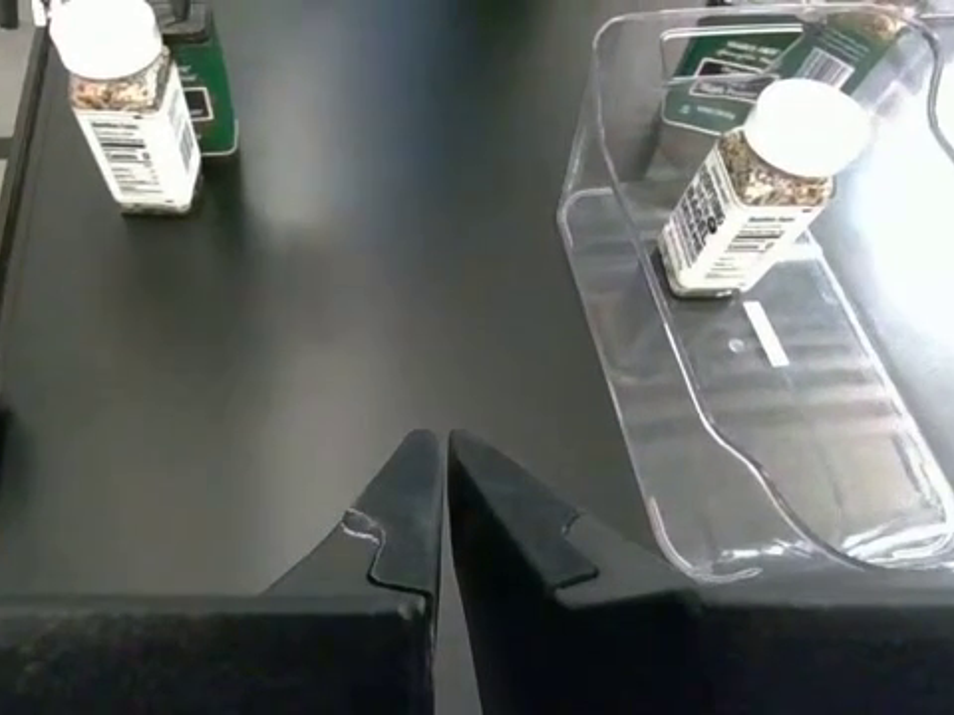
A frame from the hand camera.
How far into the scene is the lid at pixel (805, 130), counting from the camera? About 25.7 cm
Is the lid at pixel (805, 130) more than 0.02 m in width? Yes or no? Yes
